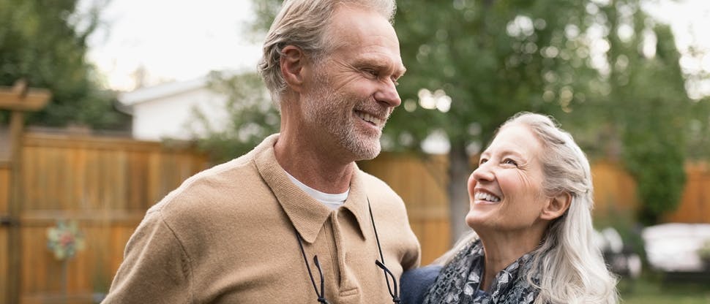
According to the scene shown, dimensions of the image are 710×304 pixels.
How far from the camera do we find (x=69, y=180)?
826 centimetres

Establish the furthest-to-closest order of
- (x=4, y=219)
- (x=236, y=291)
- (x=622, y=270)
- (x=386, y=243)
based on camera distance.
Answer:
(x=622, y=270)
(x=4, y=219)
(x=386, y=243)
(x=236, y=291)

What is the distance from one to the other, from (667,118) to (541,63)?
2.12 meters

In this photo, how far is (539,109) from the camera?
28.3 ft

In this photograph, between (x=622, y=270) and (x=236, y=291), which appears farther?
(x=622, y=270)

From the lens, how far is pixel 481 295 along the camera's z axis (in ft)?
7.97

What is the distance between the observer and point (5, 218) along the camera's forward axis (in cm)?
776

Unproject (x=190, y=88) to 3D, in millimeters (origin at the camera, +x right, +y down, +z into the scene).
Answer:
(-3834, -1494, 17391)

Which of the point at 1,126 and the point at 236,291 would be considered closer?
the point at 236,291

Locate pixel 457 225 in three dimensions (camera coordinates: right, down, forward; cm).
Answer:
(135, 97, 981)

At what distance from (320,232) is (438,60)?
20.3 ft

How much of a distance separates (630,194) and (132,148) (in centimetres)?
1166

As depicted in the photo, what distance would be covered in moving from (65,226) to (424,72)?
4.23 meters

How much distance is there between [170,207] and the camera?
6.35 ft

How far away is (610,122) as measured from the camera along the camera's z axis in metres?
9.70

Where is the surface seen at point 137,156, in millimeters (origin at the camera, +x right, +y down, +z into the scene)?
(-2602, 57, 8906)

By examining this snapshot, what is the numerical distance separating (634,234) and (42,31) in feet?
37.4

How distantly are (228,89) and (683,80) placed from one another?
19.8 feet

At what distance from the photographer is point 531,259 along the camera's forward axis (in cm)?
242

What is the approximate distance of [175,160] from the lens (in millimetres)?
9195

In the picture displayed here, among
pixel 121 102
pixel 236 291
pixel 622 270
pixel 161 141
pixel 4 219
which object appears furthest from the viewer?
pixel 121 102

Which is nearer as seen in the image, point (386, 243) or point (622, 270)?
point (386, 243)

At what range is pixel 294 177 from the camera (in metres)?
2.12
